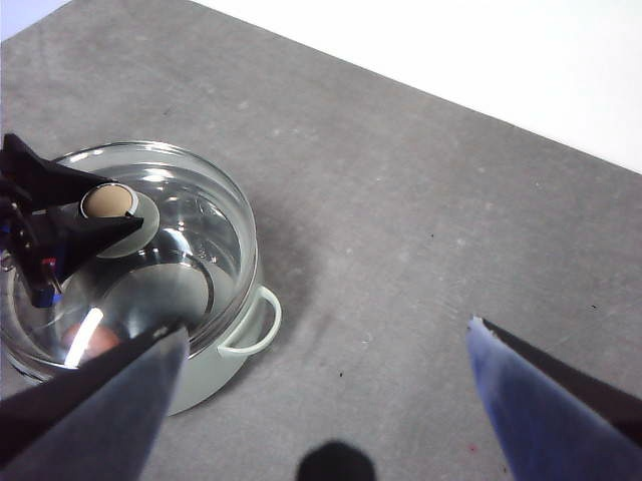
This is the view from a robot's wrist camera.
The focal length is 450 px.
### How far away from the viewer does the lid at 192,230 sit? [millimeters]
522 mm, roughly.

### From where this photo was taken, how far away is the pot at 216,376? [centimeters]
The depth is 43.5 cm.

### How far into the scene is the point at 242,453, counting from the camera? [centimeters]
46.1 cm, roughly.

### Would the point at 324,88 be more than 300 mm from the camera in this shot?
Yes.

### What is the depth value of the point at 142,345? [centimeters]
It's about 10.4 cm away.

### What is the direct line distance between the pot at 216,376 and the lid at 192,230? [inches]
approx 6.8 in

